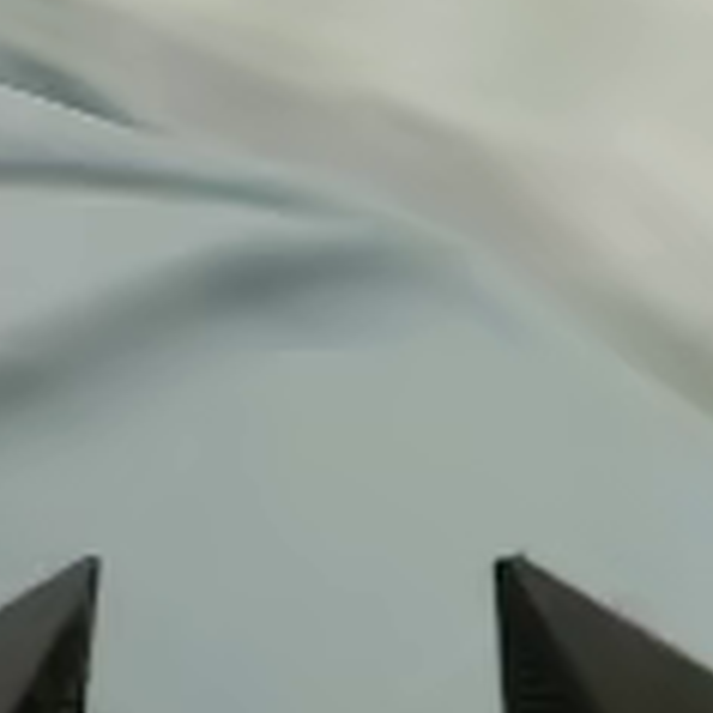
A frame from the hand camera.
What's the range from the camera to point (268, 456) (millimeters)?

Approx. 385 mm

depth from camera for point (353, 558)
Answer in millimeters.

Approx. 374 mm

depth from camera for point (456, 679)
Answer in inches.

Approx. 14.2 in

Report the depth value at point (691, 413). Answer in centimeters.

Approx. 34.9 cm

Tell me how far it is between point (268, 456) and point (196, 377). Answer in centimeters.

Approx. 3.2 cm

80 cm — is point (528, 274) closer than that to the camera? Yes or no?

Yes

